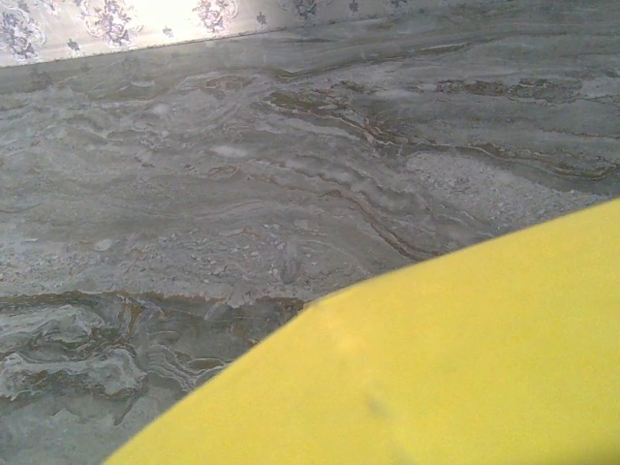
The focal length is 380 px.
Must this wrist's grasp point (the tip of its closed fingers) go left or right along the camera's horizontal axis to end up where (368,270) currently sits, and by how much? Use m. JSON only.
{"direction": "right", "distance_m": 0.028}

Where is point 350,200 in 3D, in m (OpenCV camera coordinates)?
(0.023, -0.021, 0.248)

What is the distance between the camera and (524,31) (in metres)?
0.41

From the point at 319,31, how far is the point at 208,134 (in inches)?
9.24

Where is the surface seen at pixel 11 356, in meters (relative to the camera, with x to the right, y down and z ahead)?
(-0.153, 0.062, 0.190)

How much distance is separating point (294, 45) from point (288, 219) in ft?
0.94

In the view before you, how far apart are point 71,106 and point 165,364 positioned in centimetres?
32.8

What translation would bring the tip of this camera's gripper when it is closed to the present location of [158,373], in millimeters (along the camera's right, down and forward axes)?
(-75, 31, 84)

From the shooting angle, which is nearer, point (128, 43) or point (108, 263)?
point (108, 263)

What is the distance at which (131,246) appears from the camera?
236mm

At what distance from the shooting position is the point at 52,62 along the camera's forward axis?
466 mm

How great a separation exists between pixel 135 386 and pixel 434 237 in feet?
0.57

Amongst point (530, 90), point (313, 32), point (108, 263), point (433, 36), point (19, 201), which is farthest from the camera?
point (313, 32)

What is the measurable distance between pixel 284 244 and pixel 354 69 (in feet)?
0.78

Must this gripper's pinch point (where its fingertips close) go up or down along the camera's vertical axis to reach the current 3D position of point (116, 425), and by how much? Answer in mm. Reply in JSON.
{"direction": "down", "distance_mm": 48}

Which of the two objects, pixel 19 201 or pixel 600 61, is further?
pixel 600 61

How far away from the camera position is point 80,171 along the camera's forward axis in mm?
298

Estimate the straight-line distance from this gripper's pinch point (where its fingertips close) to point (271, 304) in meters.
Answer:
0.11

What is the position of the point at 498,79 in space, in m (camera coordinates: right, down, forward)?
(0.167, -0.139, 0.342)

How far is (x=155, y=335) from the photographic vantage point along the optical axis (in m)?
0.19

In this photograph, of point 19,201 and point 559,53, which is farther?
point 559,53

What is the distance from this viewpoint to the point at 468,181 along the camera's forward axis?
25.1cm

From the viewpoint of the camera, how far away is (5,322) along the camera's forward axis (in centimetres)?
20.5

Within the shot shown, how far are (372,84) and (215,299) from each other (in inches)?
10.00

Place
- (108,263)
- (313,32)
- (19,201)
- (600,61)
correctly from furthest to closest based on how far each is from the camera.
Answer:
(313,32) > (600,61) > (19,201) > (108,263)

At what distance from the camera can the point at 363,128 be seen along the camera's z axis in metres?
0.31

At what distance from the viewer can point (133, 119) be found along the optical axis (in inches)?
13.72
